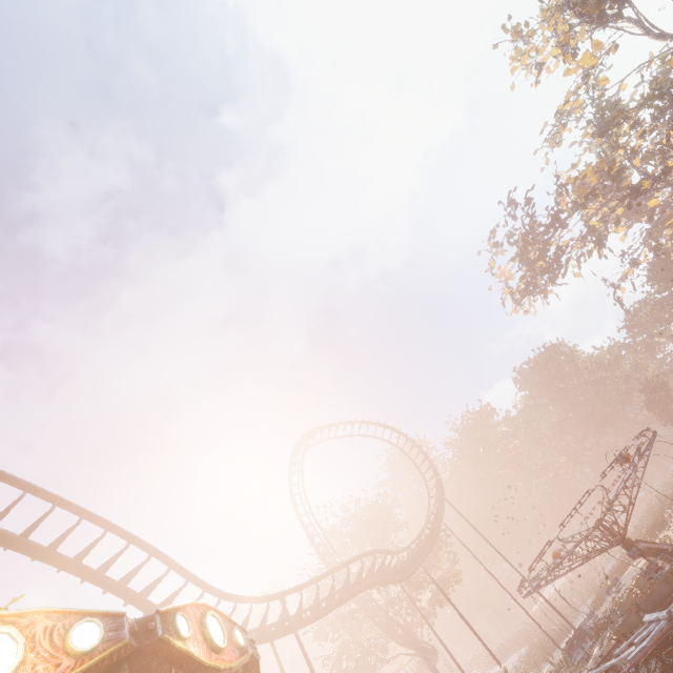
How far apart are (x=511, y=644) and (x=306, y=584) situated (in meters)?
53.7

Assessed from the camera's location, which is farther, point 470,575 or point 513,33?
point 470,575

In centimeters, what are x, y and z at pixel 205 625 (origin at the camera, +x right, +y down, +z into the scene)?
(-138, 304, 354)

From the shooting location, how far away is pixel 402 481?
255ft

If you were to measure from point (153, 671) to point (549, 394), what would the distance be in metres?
78.7

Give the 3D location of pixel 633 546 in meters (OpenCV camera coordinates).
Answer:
(12.93, 9.13, 14.65)

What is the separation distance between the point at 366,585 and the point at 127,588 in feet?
36.2

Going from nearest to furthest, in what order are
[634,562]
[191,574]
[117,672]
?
1. [117,672]
2. [191,574]
3. [634,562]

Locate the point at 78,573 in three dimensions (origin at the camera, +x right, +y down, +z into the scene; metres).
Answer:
(-8.38, 7.70, 10.92)

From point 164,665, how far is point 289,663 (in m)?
96.1

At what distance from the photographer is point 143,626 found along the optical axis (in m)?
3.00

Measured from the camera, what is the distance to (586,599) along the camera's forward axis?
4166cm

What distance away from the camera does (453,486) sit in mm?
75688

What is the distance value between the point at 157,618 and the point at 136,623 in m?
0.17

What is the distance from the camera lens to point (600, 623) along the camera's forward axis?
20609 millimetres

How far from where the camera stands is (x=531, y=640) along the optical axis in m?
40.5

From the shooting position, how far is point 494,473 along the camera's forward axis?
68.3 m

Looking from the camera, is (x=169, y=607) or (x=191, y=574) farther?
(x=191, y=574)

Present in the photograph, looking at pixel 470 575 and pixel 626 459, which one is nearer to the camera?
pixel 626 459

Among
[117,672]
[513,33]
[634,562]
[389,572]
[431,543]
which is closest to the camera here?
[117,672]

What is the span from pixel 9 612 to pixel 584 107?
49.7m

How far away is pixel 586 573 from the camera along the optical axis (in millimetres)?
49125

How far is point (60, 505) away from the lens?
35.8ft
